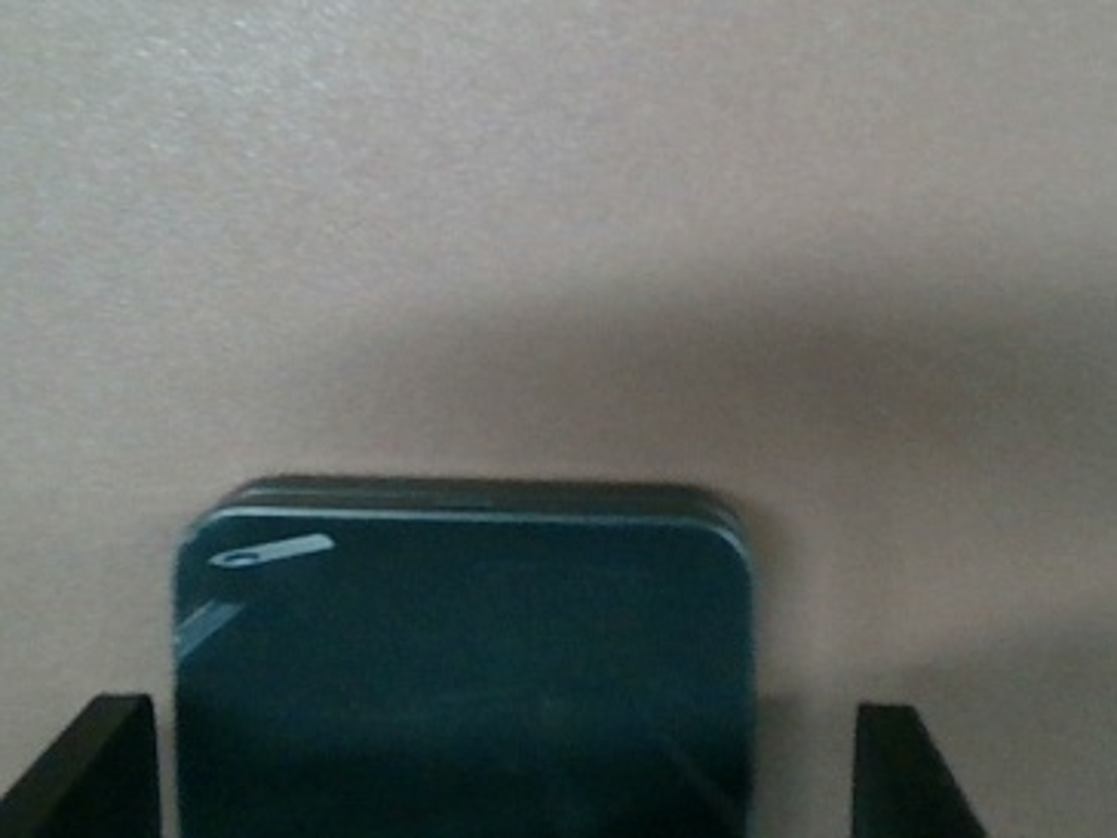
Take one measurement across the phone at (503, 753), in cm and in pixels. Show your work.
Real size ~ 7.2 cm
Endpoints: (176, 753), (750, 753)
Apparent size = 750 - 176 = 574 px
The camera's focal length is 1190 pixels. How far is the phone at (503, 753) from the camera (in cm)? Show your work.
Distance from the camera = focal length * real size / apparent size = 1190 * 7.2 / 574 = 14.9 cm
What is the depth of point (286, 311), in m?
0.159
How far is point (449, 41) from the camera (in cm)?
15.6
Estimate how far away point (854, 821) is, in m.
0.145
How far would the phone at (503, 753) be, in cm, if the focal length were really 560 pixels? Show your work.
Distance from the camera = focal length * real size / apparent size = 560 * 7.2 / 574 = 7.0 cm
